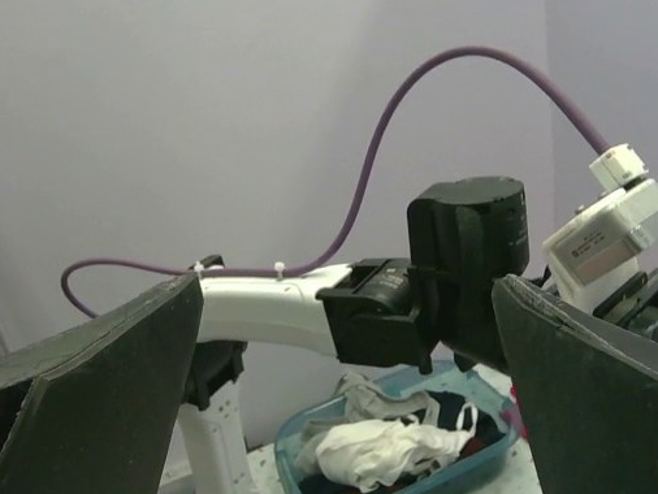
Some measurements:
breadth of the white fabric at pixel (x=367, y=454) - 7.7cm
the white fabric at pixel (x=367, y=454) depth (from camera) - 71.0cm
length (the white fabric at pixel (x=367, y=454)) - 22.3cm
